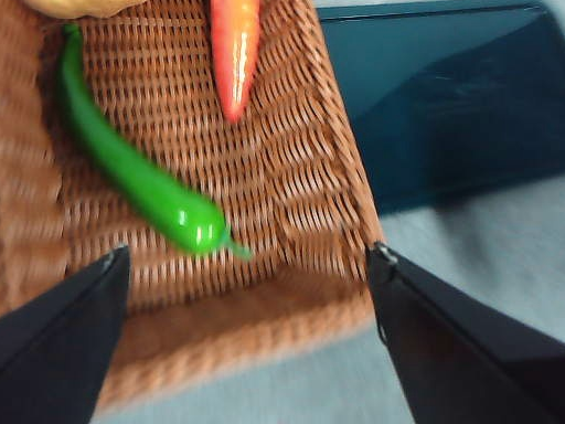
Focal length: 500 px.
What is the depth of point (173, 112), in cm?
32.3
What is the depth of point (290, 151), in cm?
31.4
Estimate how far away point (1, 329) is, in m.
0.088
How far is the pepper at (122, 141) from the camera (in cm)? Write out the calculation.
Actual size ~ 14.2 cm
Edges: (60, 62), (210, 253)
Apparent size = sqrt((210 - 60)**2 + (253 - 62)**2) = 243 px
Depth = focal length * actual size / apparent size = 500 * 14.2 / 243 = 29.2 cm
